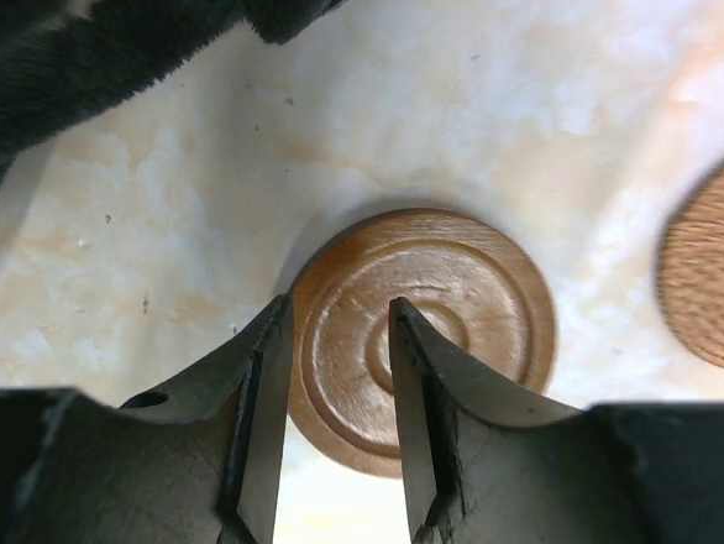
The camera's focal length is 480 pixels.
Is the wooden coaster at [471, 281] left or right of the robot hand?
right
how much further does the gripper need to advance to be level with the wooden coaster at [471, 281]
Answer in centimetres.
3
